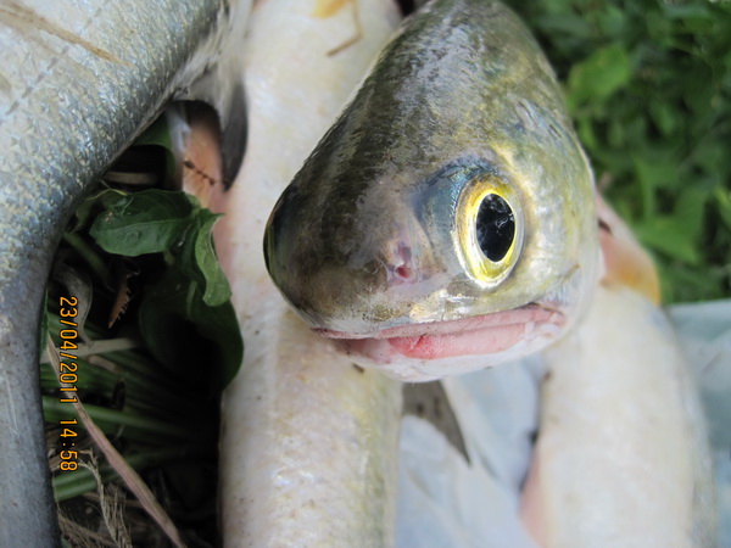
Depth estimate for the green leaf located at (x=190, y=331), please. [millimetres]
=> 188 mm
Does the green leaf located at (x=190, y=331) fit in 10 mm of space side to side?
=> nope
